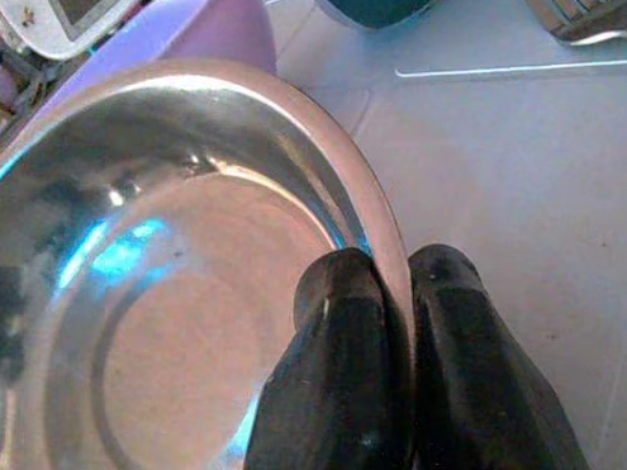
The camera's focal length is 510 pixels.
please estimate depth for pixel (x=8, y=191)
Give it in centimeters.
15.5

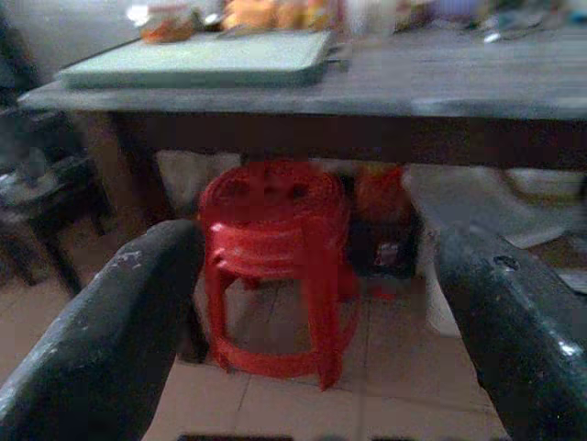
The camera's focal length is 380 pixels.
please estimate depth for pixel (x=153, y=251)
Give it in centimeters.
7.6

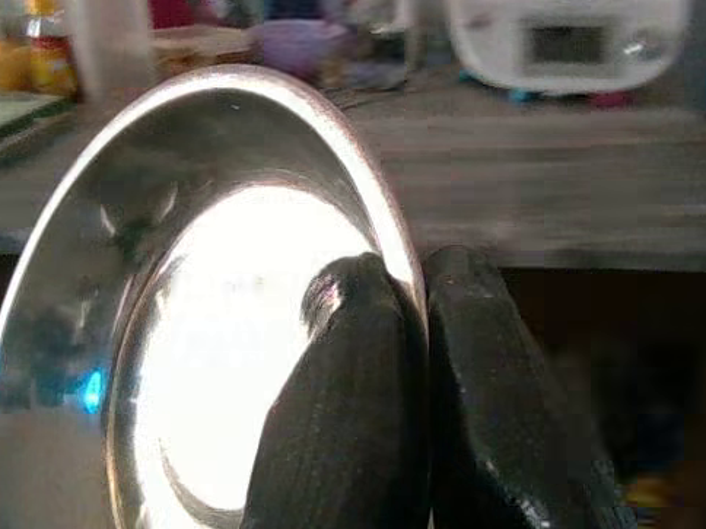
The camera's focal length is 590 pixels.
please estimate depth for pixel (x=536, y=226)
Give it in centimeters.
37.7

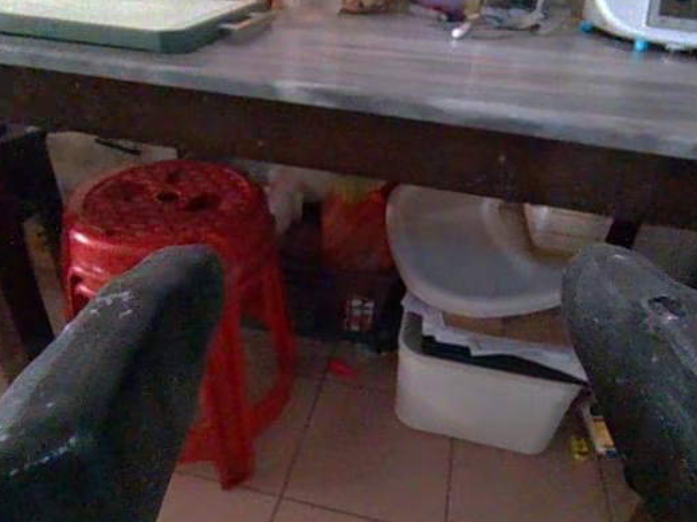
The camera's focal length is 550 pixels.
please estimate depth for pixel (x=108, y=224)
Give it in centimeters.
71.6

